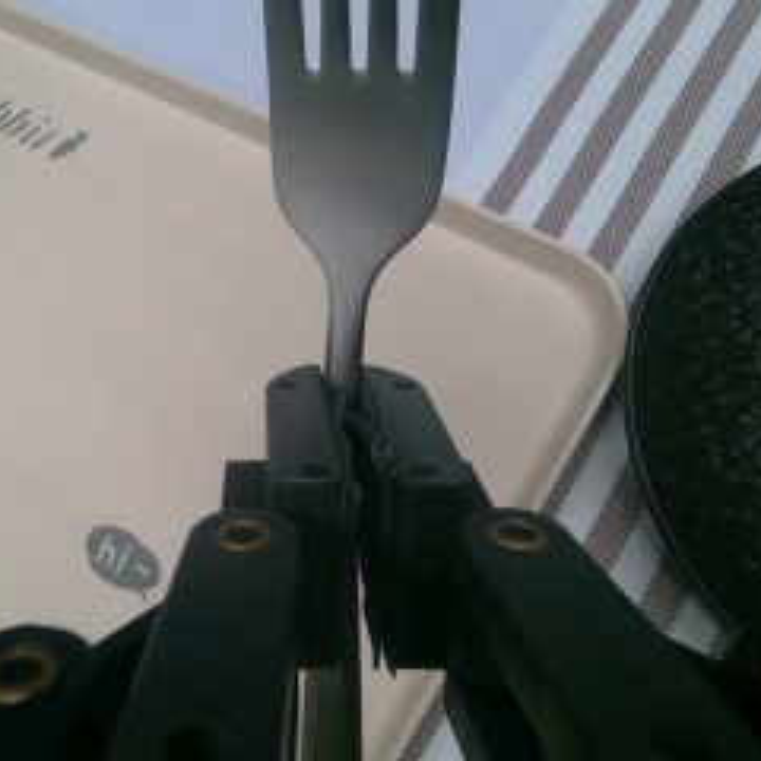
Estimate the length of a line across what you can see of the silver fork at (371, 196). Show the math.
True span ≈ 2.2 cm
Edge pixels: (280, 196), (435, 196)
Span in pixels = 435 - 280 = 155 px
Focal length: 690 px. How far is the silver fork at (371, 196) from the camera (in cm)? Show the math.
Depth = focal length × true span / span in pixels = 690 × 2.2 / 155 = 9.8 cm
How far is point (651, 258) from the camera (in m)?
0.256
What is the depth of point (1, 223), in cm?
31.2
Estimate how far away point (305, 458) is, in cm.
8.1
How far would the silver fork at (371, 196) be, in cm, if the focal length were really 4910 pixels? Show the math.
Depth = focal length × true span / span in pixels = 4910 × 2.2 / 155 = 69.7 cm
